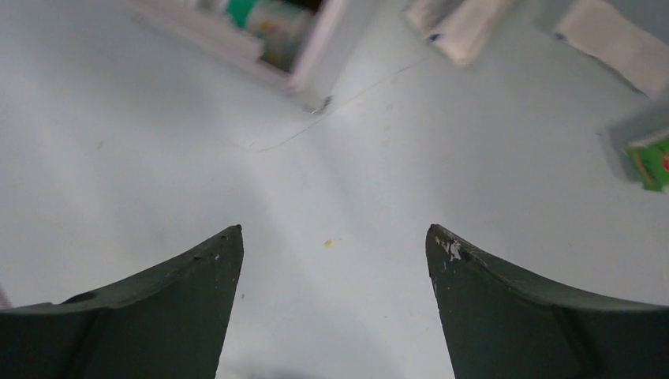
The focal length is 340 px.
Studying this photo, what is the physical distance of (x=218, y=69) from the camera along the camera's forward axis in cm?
25.1

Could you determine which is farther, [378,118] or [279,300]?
[279,300]

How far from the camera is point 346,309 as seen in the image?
0.270m

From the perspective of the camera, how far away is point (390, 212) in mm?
257

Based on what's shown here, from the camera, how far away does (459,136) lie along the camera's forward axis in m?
0.247

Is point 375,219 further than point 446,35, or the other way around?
point 375,219

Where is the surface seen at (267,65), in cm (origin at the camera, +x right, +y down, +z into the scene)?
(-2.8, -5.0, 13.6)

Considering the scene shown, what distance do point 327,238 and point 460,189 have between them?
0.107 meters

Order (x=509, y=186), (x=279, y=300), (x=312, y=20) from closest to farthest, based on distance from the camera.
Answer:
(x=312, y=20)
(x=509, y=186)
(x=279, y=300)

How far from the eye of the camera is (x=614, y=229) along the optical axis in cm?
24.9

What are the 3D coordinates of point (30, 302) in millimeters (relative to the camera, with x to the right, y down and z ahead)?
(-262, 96, 288)

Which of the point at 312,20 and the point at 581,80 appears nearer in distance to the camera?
the point at 312,20

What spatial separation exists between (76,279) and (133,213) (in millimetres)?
80

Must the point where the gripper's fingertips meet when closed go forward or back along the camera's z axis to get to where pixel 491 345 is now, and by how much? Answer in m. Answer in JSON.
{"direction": "back", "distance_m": 0.063}

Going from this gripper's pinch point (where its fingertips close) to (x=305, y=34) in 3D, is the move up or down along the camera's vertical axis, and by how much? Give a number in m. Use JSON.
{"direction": "up", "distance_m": 0.111}

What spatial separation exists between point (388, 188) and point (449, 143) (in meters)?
0.055

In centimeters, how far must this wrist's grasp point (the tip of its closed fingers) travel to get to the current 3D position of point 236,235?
4.1

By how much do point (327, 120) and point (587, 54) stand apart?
18.1 centimetres

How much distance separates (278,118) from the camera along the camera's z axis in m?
0.253

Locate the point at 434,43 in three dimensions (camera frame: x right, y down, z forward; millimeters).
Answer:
(67, -102, 234)

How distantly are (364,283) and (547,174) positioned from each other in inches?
6.22

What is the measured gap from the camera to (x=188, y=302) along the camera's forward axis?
0.094 metres

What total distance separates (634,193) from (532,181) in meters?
0.074

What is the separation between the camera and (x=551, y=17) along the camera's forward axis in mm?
232

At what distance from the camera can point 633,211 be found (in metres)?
0.246

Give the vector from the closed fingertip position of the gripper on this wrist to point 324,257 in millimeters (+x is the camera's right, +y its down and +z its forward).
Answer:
(-8, 34, 116)

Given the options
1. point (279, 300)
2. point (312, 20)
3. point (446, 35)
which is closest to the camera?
point (312, 20)
